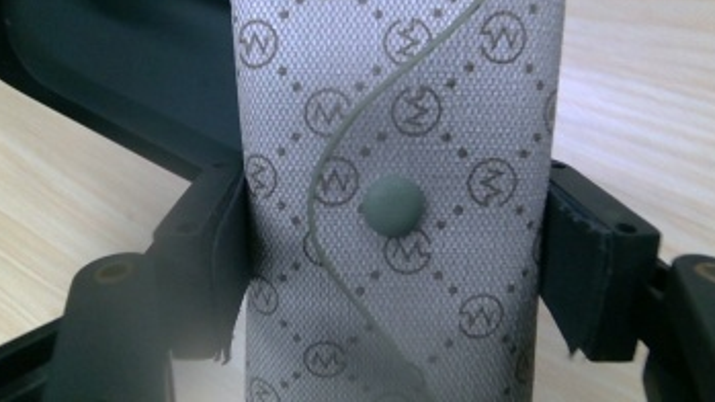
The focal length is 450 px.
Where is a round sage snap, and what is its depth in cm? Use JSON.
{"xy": [394, 208], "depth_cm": 7.3}
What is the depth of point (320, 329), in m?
0.08
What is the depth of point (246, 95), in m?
0.08
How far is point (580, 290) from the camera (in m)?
0.07
